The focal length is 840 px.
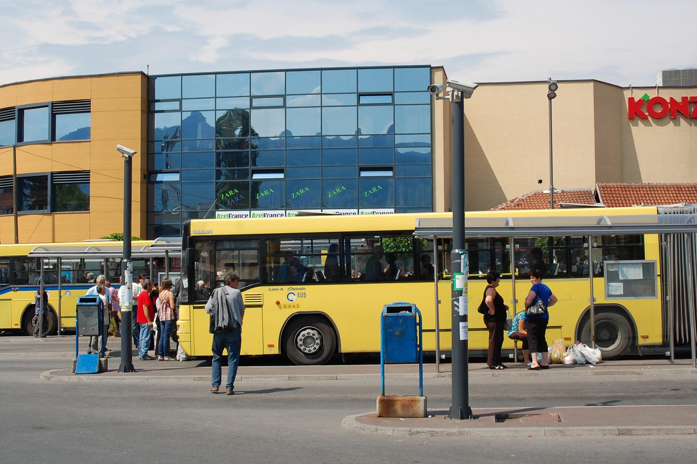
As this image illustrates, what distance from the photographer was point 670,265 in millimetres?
16367

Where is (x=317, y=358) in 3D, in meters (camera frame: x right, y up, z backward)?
(-0.62, -2.48, -16.70)

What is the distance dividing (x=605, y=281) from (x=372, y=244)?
4.50m

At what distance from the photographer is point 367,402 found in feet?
40.9

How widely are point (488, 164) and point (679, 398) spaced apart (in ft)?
116

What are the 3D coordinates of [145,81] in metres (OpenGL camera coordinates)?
(-11.26, 8.36, -46.47)

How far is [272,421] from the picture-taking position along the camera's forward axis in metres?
10.8

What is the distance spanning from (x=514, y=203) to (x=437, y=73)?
334 inches

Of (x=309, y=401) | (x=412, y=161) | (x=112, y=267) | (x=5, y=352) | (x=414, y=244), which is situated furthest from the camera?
(x=412, y=161)

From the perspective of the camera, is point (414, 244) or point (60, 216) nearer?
point (414, 244)

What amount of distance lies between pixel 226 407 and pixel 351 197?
32.1m

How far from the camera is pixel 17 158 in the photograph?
47.6 m

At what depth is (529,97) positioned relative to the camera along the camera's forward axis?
46311mm

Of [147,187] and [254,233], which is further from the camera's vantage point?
[147,187]

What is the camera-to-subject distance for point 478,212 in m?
16.1

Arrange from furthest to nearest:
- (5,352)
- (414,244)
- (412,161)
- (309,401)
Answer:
1. (412,161)
2. (5,352)
3. (414,244)
4. (309,401)

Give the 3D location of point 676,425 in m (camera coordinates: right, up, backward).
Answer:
(3.66, -2.15, -9.54)

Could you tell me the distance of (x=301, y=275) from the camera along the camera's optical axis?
16.7 meters

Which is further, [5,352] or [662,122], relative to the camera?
[662,122]

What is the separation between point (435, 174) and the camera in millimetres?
43650

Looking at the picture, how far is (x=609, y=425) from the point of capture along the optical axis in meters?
9.56

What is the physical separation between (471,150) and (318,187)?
921 centimetres

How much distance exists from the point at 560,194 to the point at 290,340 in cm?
2642
